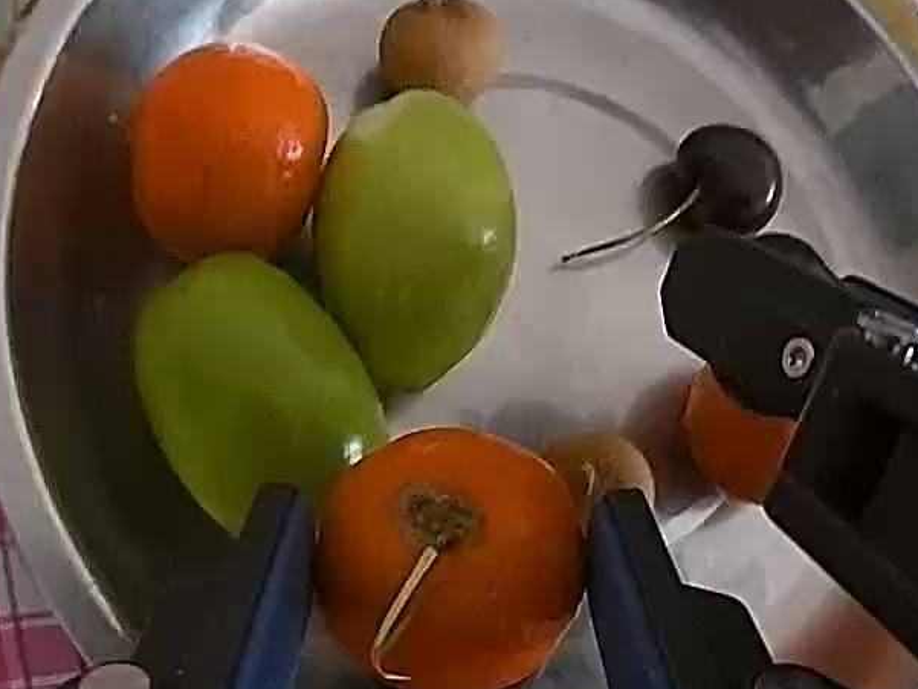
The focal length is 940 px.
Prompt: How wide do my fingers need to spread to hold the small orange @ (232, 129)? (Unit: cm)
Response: From the image, the width of the small orange @ (232, 129) is estimated at 3.4 cm.

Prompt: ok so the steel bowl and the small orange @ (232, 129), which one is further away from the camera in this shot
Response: Ranking the steel bowl and the small orange @ (232, 129) by depth, the farther comes out as the steel bowl.

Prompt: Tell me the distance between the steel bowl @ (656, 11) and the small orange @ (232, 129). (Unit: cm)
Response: The 3D distance between the steel bowl @ (656, 11) and the small orange @ (232, 129) comes to 13.1 cm.

